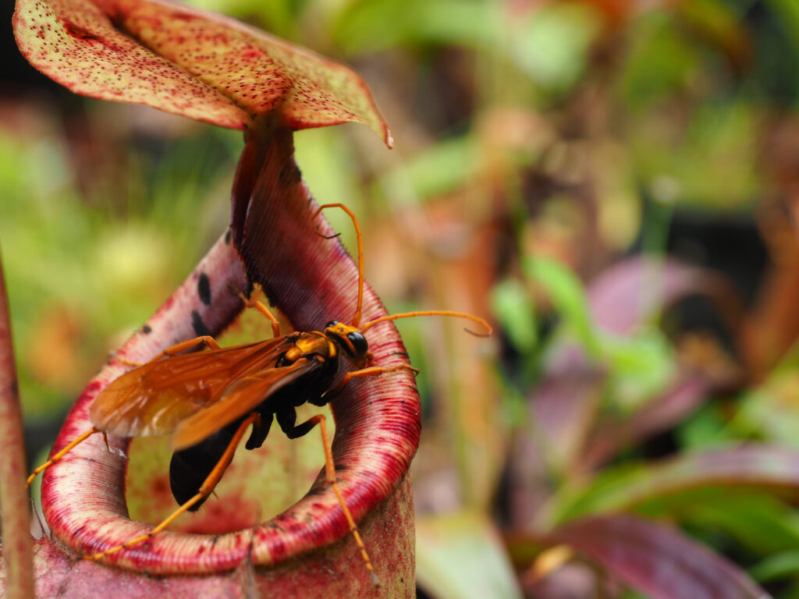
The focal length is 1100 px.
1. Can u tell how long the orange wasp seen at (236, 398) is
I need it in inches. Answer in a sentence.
The actual length of the orange wasp seen at (236, 398) is close to 1.9 in.
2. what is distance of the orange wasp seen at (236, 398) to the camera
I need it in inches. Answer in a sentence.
Along the camera's viewing axis, the orange wasp seen at (236, 398) is 4.1 in out.
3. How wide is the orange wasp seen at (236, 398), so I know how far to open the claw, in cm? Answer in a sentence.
The orange wasp seen at (236, 398) is approximately 2.9 cm in width.
